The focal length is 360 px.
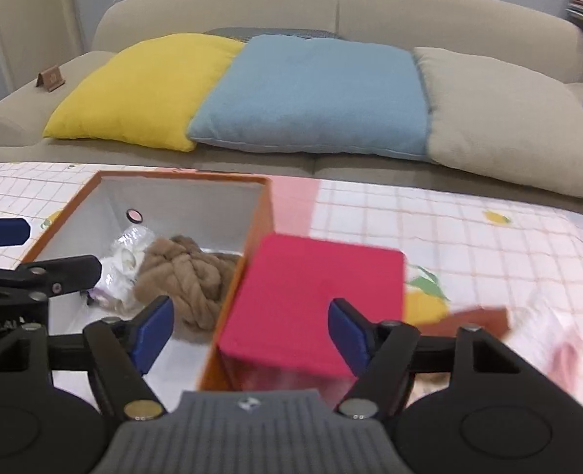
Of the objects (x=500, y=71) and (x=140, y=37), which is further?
(x=140, y=37)

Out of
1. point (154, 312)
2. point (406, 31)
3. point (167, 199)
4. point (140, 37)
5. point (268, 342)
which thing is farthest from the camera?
point (140, 37)

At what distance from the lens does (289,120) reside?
0.584m

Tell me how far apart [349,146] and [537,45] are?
3.220ft

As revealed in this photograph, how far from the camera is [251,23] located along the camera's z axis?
3.665 ft

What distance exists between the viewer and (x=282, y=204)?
531 mm

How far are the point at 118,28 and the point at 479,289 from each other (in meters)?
1.514

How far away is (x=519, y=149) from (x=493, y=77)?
0.232 m

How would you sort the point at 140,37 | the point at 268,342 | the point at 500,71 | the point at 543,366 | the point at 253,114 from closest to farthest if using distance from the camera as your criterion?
the point at 268,342
the point at 543,366
the point at 253,114
the point at 500,71
the point at 140,37

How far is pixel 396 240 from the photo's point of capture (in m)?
0.469

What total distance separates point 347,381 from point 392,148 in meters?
0.453

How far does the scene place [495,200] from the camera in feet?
1.744

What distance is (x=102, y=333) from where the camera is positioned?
0.271 ft

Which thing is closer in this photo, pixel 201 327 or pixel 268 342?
pixel 268 342

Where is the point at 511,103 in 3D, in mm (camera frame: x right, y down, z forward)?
(415, -237, 559)

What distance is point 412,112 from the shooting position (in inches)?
22.96

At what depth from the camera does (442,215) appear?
503 millimetres

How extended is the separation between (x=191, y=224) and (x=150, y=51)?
0.630 metres

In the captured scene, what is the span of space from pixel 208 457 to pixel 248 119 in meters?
0.598

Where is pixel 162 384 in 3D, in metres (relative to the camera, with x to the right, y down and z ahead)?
(-0.124, 0.147, 0.324)

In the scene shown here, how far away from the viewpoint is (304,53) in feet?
2.318

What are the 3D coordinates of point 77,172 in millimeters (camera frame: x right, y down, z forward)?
(-418, -124, 625)

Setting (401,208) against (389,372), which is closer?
(389,372)
